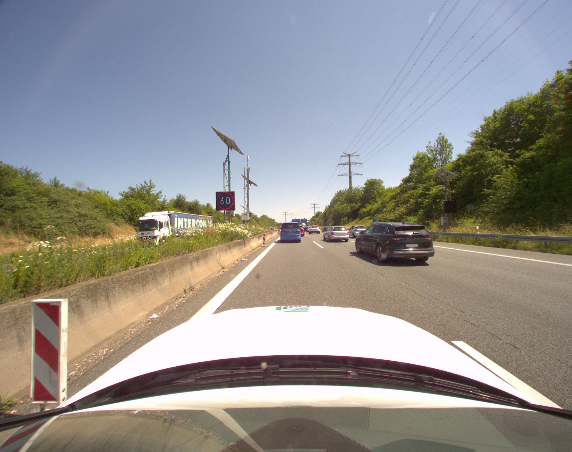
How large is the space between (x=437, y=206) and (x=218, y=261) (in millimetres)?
26550

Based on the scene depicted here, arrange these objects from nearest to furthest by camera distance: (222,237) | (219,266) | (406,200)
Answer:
(219,266)
(222,237)
(406,200)

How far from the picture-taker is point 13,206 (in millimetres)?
21295

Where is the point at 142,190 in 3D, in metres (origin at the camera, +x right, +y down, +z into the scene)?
(-30.19, -7.00, 43.92)

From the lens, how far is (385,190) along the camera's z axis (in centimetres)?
5555

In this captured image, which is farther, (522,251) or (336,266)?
(522,251)

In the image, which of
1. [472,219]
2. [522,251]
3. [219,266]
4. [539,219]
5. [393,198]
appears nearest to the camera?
[219,266]

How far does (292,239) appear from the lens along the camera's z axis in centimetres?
1890

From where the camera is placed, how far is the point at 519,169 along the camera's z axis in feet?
60.3

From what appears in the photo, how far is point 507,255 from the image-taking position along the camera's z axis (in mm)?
9650

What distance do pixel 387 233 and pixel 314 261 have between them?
3038 mm

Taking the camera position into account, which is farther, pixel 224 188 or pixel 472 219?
pixel 472 219

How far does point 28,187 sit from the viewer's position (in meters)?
23.7

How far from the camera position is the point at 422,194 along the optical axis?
2970cm

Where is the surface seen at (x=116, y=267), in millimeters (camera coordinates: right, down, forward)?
(-3177, 778, 3920)

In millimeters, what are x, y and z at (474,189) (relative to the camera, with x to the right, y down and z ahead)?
(18877, -3600, 21879)

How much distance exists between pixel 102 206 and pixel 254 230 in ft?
93.4

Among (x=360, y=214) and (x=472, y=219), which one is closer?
(x=472, y=219)

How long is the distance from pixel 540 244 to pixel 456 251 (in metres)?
4.49

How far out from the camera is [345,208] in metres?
68.0

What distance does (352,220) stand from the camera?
2543 inches

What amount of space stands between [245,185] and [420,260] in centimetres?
1373

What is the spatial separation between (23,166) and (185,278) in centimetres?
3497
